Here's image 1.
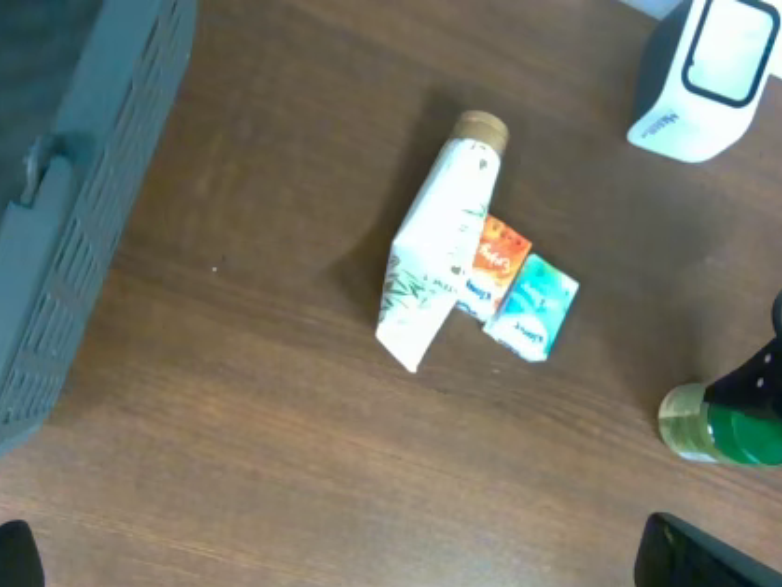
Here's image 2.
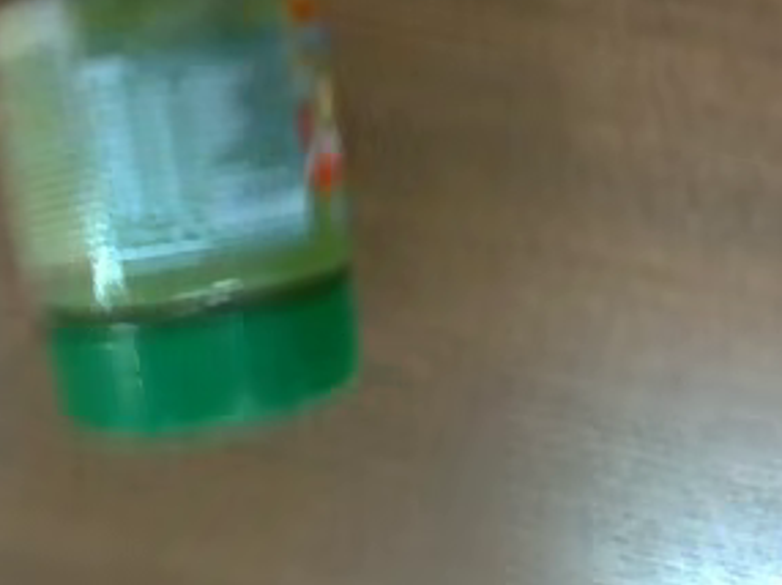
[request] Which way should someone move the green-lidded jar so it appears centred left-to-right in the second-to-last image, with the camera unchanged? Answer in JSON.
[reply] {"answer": "left"}
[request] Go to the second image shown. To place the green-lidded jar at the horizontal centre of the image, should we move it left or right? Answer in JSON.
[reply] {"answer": "right"}
